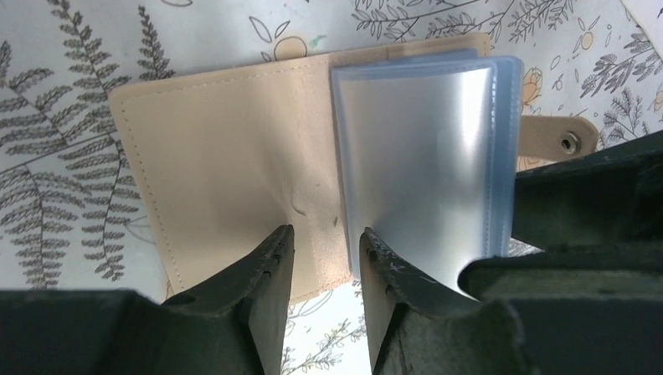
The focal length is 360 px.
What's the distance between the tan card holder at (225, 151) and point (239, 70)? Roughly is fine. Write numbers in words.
One inch
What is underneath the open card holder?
A white surface with a leaf and flower pattern.
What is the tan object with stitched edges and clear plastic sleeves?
It is a card holder lying open.
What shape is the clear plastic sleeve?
It is a rectangle with rounded corners.
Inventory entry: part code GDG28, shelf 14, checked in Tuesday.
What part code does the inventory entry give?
GDG28
